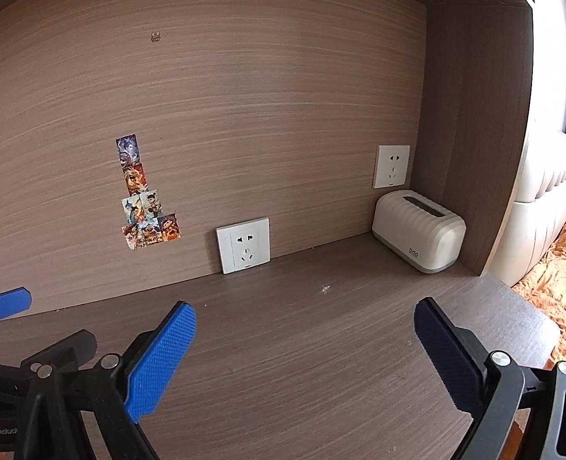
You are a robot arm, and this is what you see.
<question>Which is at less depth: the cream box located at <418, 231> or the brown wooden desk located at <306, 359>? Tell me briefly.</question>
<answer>The closer one is the brown wooden desk.</answer>
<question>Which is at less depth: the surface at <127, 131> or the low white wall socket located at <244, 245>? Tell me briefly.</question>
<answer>The closer one is the surface at <127, 131>.</answer>
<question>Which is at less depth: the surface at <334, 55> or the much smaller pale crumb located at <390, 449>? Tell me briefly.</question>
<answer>The closer one is the much smaller pale crumb located at <390, 449>.</answer>
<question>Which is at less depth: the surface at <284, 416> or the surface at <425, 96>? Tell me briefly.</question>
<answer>The closer one is the surface at <284, 416>.</answer>
